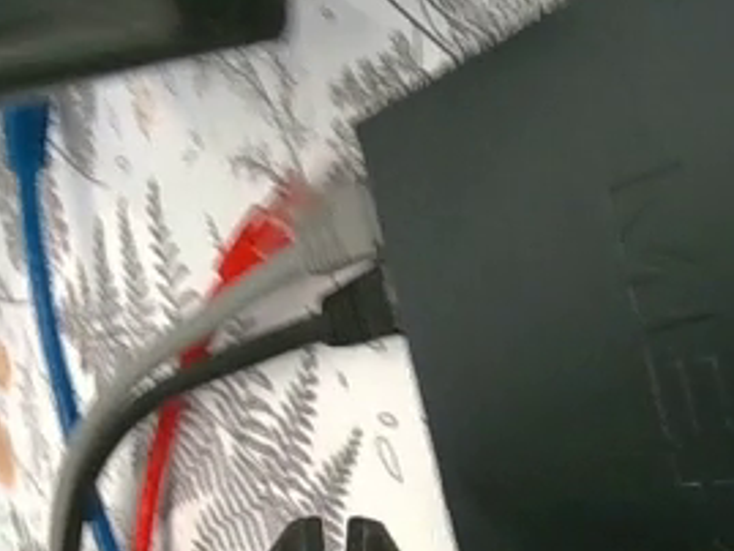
Which is further off, pixel 457,186 or pixel 653,66?
pixel 457,186
camera to pixel 334,61 longer than camera to pixel 708,287?
Yes.
camera to pixel 607,415 distance pls
(Unit: cm) Just the number.
13.7
Pixel 609,394 or pixel 451,306, farther from camera?
pixel 451,306
Distance between pixel 653,66 and pixel 457,186 please
(Unit: cm) Just the number.
3.6
What's the distance between pixel 607,415 and pixel 334,61 in cm? Just the number.
10.4
